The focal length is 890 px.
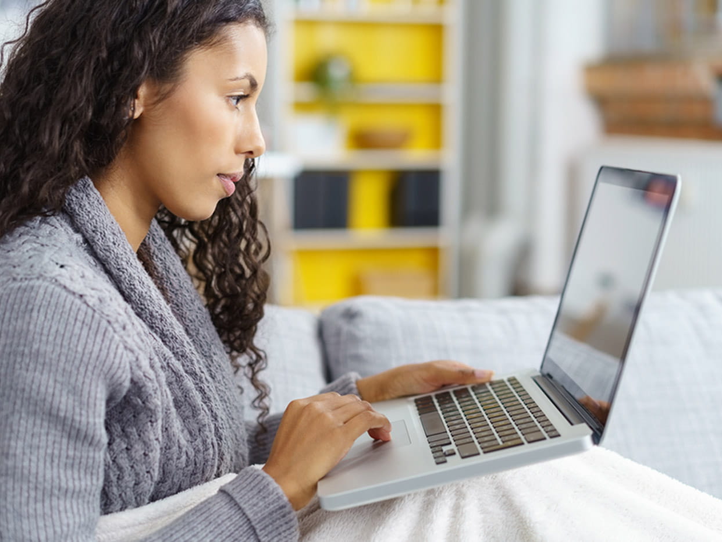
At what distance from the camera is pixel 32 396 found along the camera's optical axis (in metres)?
0.72

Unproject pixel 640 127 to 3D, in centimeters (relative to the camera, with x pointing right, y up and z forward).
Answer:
(123, 63, 393)

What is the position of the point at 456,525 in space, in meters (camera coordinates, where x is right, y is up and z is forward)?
(0.09, -0.25, 0.87)

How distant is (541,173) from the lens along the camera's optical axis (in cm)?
422

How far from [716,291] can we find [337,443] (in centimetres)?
103

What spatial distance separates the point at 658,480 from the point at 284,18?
3509 mm

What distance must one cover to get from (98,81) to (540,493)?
0.61 meters

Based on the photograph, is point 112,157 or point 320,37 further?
point 320,37

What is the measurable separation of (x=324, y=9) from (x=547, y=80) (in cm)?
110

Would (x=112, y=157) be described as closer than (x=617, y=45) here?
Yes

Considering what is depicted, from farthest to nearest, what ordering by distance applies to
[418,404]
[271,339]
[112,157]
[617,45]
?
[617,45] → [271,339] → [418,404] → [112,157]

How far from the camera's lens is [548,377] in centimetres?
112

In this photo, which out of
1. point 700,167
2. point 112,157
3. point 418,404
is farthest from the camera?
point 700,167

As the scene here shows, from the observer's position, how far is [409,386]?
1.17m

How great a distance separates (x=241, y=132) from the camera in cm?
95

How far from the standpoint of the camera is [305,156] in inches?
168

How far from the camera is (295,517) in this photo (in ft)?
2.70

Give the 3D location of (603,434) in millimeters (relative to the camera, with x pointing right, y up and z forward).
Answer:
(237, -160, 871)

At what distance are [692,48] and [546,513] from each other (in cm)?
319

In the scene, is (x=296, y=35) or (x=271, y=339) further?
(x=296, y=35)

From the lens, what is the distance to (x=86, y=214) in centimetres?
87

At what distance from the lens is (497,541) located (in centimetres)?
85

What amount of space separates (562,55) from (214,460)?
11.9ft
